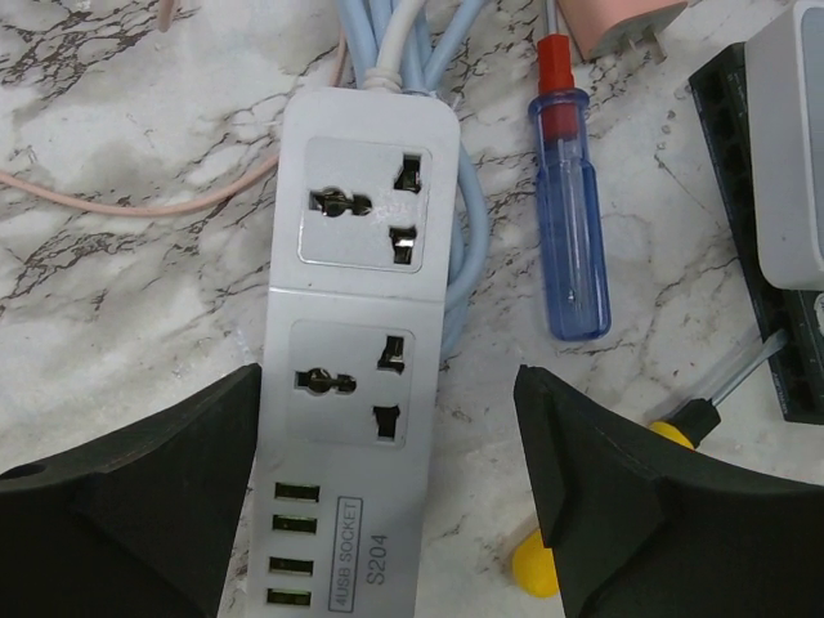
Starting at the white power strip at pixel 365,209 in the picture, which direction, left or right, leads horizontally to the plug at pixel 605,26?
right
If this photo were flipped horizontally, left to right, would the plug at pixel 605,26 be on the left or right side of the white power strip at pixel 365,209?
left
